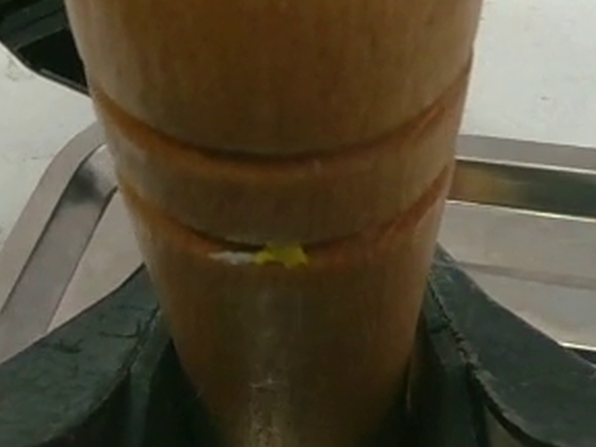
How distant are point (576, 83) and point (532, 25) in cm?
3.3

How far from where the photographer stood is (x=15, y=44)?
0.232m

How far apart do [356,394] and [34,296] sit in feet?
0.645

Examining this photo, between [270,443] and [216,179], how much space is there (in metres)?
0.043

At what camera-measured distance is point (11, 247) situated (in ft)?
0.932

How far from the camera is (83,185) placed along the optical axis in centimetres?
29.6

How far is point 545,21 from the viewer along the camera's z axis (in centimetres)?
32.2

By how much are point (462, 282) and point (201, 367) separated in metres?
0.036

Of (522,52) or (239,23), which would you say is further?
(522,52)

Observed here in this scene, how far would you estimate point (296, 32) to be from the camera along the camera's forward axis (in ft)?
0.195

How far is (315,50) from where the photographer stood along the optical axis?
61 mm

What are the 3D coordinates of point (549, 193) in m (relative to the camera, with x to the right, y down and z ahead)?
(0.077, -0.010, 0.275)

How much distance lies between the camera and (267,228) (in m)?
0.075

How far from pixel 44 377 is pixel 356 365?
0.101 ft

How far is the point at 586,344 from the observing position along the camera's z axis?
0.247 metres

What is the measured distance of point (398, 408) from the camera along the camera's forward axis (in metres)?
0.108

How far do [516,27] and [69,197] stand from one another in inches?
6.64

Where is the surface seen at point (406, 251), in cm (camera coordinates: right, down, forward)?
(1.0, 0.2, 8.5)

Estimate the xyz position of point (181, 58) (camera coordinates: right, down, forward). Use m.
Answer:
(-0.008, -0.011, 0.062)
